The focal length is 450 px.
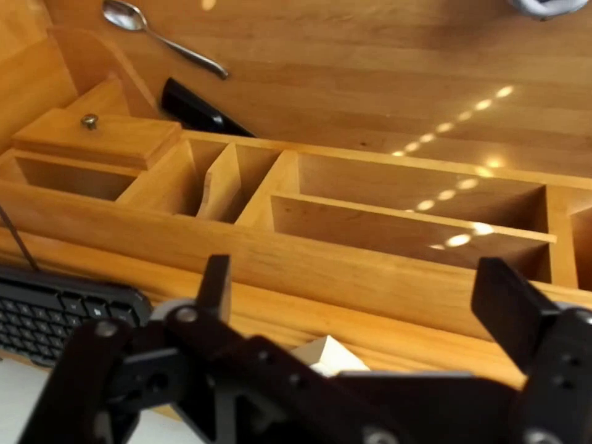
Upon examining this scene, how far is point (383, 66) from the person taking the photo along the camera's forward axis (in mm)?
602

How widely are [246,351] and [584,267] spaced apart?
0.493 m

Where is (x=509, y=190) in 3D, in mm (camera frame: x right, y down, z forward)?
(214, -31, 472)

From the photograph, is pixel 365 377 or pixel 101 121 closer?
pixel 365 377

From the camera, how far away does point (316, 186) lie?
54.3 cm

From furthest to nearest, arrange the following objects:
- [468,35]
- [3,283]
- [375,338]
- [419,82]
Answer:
[419,82] → [468,35] → [3,283] → [375,338]

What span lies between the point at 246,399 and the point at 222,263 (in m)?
0.063

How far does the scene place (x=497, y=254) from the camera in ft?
1.367

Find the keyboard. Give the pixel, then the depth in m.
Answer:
[3,302], 0.378 m

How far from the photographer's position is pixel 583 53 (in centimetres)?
52.5

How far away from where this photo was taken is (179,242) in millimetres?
356

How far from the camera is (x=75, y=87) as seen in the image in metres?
0.771

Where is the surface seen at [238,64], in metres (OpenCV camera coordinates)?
(-0.086, -0.233, 0.664)

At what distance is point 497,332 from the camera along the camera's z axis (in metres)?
0.148

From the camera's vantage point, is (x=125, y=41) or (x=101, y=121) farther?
(x=125, y=41)

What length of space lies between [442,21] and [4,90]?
60.9cm

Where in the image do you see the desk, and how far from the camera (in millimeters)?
(348, 81), 629 millimeters

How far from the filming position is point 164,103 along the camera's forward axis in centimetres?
73.8

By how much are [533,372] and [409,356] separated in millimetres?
200

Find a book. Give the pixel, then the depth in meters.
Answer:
(330, 357), 0.275 meters
